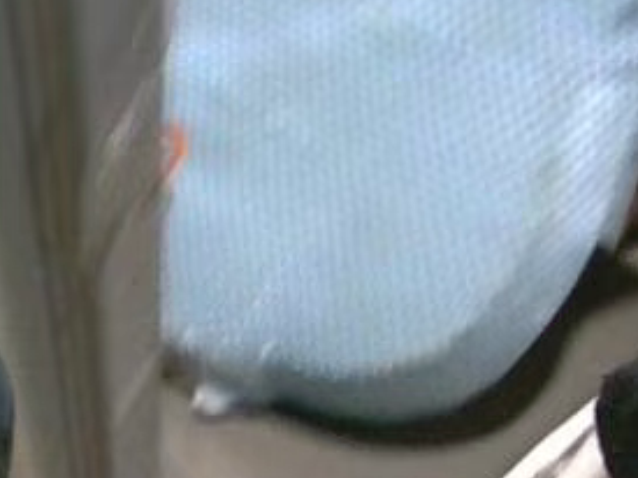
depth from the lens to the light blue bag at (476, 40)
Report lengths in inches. It's about 16.6 inches away.
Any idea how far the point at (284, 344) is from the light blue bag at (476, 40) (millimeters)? 158 millimeters or so.
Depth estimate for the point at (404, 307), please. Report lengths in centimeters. About 42.4 centimeters.
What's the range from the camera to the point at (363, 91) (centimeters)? That's 43.7 centimeters.
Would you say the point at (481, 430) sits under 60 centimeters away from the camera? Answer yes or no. Yes.
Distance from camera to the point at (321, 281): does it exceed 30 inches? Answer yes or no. No.
